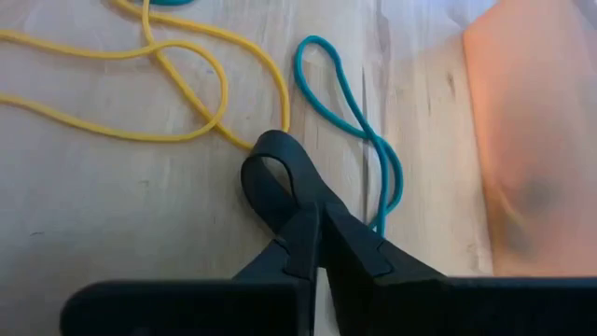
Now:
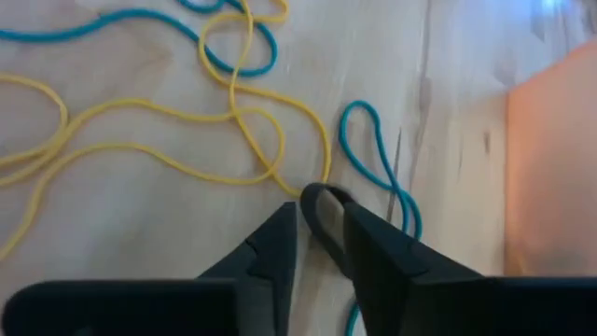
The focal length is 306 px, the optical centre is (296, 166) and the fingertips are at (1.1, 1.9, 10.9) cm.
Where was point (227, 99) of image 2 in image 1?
[140, 31]
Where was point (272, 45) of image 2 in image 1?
out of view
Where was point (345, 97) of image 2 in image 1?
[296, 33]
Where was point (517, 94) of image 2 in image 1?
[472, 33]
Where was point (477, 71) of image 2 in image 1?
[432, 9]
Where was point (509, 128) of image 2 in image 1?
[470, 69]
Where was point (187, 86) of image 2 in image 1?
[78, 14]
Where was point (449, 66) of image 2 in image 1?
[404, 4]
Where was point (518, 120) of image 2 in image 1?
[476, 62]
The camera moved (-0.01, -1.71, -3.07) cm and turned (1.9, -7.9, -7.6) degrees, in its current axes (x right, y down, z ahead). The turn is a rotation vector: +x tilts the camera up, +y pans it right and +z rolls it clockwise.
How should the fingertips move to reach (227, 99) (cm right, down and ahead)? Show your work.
Same point in image 1: (140, 31)
Lens distortion: small
Corrected for the turn = (140, 31) rotated by (-1.9, 7.9, 7.6) degrees = (208, 34)
Shift in y = 34 - 99 = -65 px
Pixels from centre = 34 - 166 = -132 px
Depth = (focal length × move down - pixels from centre × move ahead) / shift = (306 × (-1.71) - (-132) × (-3.07)) / (-65) = (-523.26 - 405.24) / (-65) = -928.5 / (-65) = 14.3 cm
Right of the camera = (x - centre x) × depth / focal length = (227 - 296) × 14.3 / 306 = -3.2 cm
Down from the camera = (y - centre y) × depth / focal length = (99 - 166) × 14.3 / 306 = -3.1 cm
From the fingertips = (right, down, depth) - fingertips = (-3.2, -3.1, 14.3) - (1.1, 1.9, 10.9) = (-4.3, -5.0, 3.4) cm
Would closing now pinch that exact spot? no
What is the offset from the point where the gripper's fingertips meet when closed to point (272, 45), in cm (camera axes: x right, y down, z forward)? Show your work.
Same point in image 1: out of view, so can't triangulate
Estimated depth ≈ 16.0 cm
Right of the camera = (x - centre x) × depth / focal length = (272 - 296) × 16.0 / 306 = -1.3 cm
Down from the camera = (y - centre y) × depth / focal length = (45 - 166) × 16.0 / 306 = -6.3 cm
From the fingertips = (right, down, depth) - fingertips = (-1.3, -6.3, 16.0) - (1.1, 1.9, 10.9) = (-2.4, -8.2, 5.1) cm
Would closing now pinch that exact spot? no
